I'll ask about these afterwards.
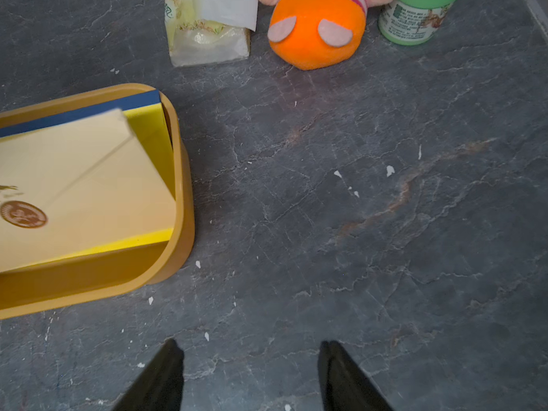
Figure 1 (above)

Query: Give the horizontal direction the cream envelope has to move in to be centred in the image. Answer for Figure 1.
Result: Right
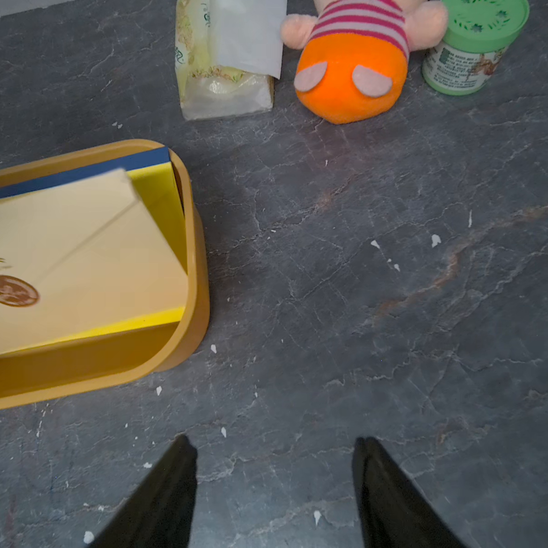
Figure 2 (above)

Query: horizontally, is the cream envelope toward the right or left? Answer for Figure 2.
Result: Left
